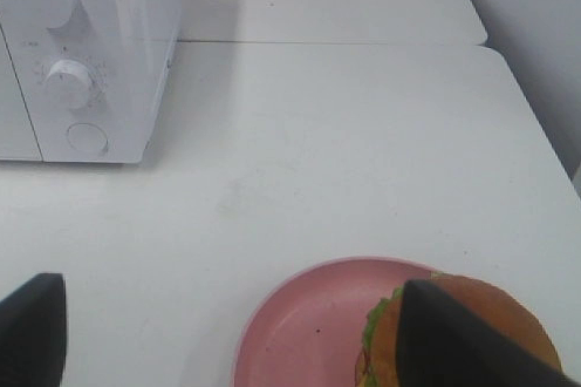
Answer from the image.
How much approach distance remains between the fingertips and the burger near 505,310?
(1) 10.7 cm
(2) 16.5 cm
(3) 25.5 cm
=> (2)
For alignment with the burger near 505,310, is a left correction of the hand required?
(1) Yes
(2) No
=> (2)
